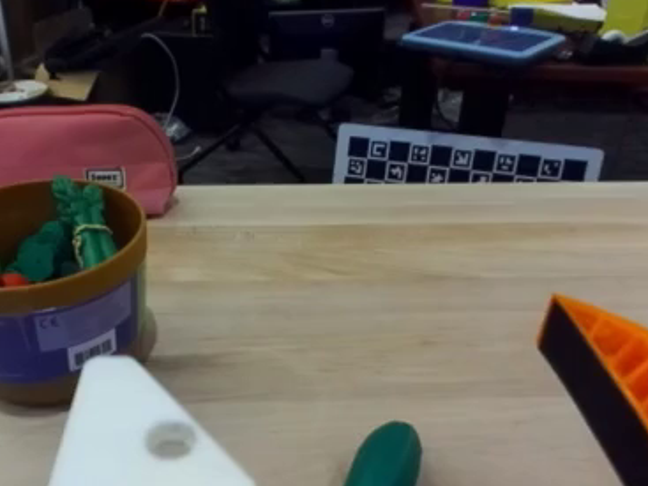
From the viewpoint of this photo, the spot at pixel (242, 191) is 0.660 metres away.
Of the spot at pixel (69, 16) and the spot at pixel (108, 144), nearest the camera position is the spot at pixel (108, 144).
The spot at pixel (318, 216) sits 0.622 metres from the camera.
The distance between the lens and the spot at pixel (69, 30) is 3.396 metres.
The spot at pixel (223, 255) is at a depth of 0.552 metres.
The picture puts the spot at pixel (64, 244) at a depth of 0.429 metres.
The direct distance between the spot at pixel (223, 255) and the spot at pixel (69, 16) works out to 3.330 metres.
